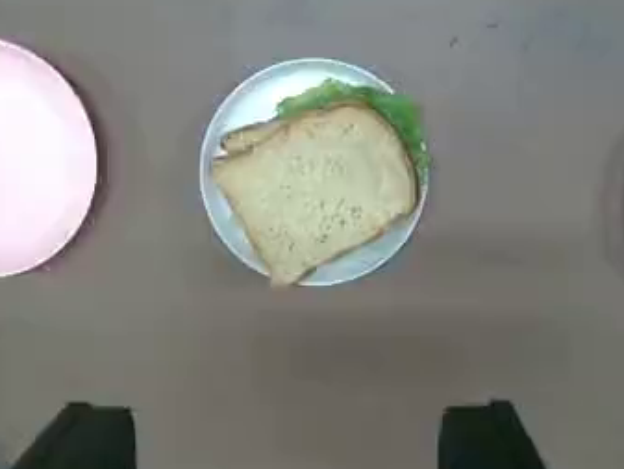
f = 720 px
What's the depth to pixel [187, 308]? No need to be exact. Don't use digits.
Six hundred thirty-one millimetres.
If I drew a straight line from the sandwich at [317, 190] to pixel [532, 154], how long would it be? No need to be exact. Don't use digits.
One hundred eighty-seven millimetres.
distance camera the sandwich at [317, 190]
No need to be exact. Don't use digits.
Five hundred thirty-three millimetres.
Using depth, how far is pixel [187, 308] from pixel [178, 360]? No need to be exact. Don't use digits.
Forty-eight millimetres.
How far is pixel [273, 416] from me, looking through this camera? No need to be exact. Don't use digits.
Six hundred forty-two millimetres.
What distance separates pixel [145, 82] from the camera? No need to be exact. Don't use digits.
Five hundred ninety-nine millimetres.
Please estimate how far pixel [369, 293] lies from pixel [145, 82]. No need to be exact. Don't use digits.
Two hundred sixty millimetres.
